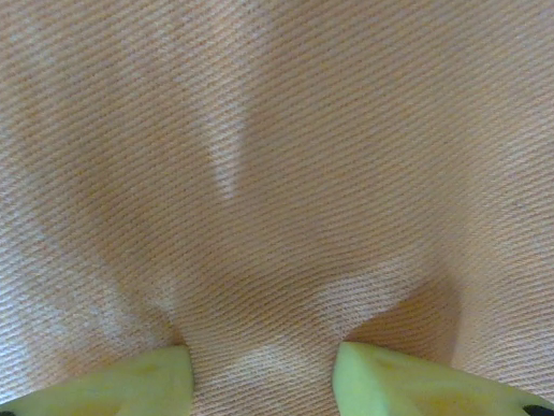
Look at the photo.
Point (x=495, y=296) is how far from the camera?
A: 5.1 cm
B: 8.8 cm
B
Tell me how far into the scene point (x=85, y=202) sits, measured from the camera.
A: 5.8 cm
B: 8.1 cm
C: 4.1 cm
B
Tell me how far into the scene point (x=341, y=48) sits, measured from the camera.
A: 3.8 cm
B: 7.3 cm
B
